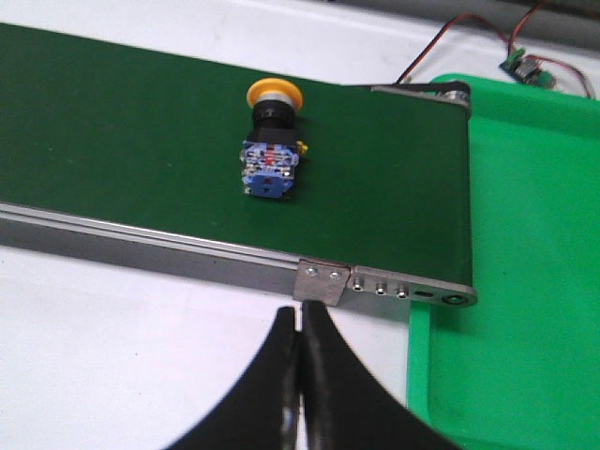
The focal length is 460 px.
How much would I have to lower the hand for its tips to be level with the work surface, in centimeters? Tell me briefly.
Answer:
The drop is 21.3 centimetres.
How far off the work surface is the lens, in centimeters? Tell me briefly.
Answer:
The camera is at 32.9 centimetres.
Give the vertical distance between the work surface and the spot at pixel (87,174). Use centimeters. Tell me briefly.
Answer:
It's 7.0 centimetres up.
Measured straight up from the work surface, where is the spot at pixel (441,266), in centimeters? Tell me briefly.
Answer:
Its height is 6.8 centimetres.
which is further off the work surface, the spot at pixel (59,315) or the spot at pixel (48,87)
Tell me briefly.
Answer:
The spot at pixel (48,87) is higher.
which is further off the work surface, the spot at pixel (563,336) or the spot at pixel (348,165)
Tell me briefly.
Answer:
It's the spot at pixel (348,165).
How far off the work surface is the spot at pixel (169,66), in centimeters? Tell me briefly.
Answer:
Its height is 7.1 centimetres.
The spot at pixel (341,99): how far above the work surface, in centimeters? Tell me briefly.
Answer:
Its height is 6.9 centimetres.
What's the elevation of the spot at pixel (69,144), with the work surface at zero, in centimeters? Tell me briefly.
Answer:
It's 7.0 centimetres up.
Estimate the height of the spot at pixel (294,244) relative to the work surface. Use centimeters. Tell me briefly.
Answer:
Its height is 6.7 centimetres.
